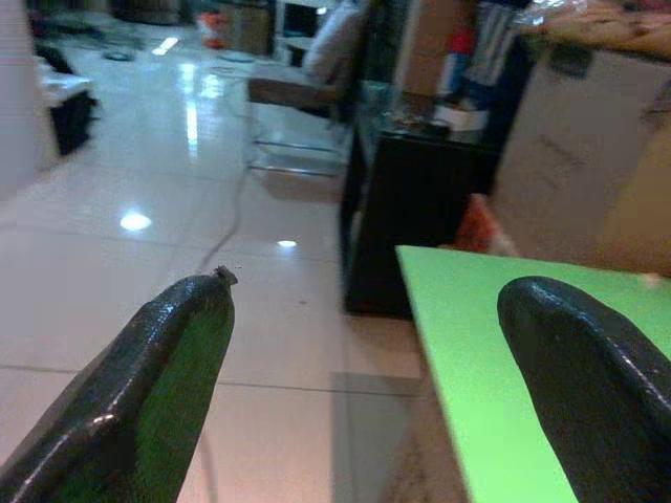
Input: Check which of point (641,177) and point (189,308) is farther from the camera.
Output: Point (641,177).
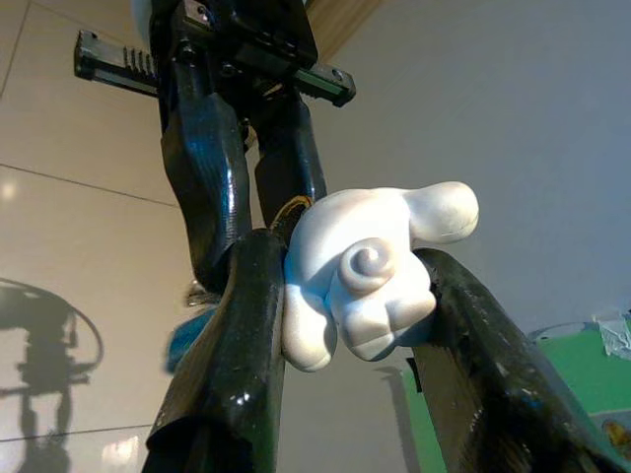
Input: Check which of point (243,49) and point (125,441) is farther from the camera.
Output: Point (125,441).
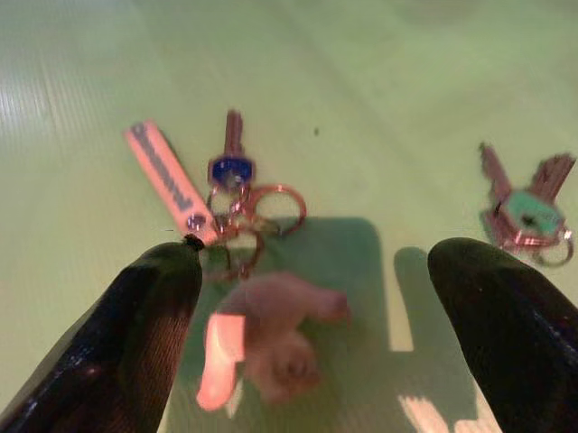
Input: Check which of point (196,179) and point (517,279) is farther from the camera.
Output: Point (196,179).
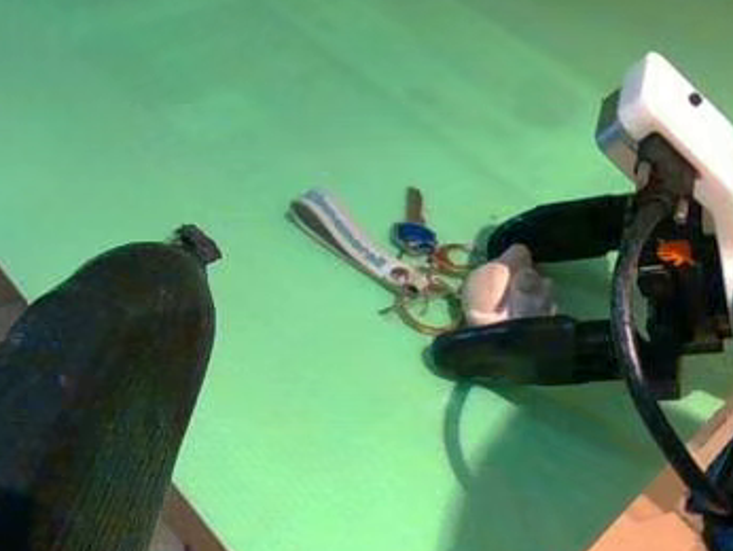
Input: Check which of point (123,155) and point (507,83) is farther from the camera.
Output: Point (507,83).
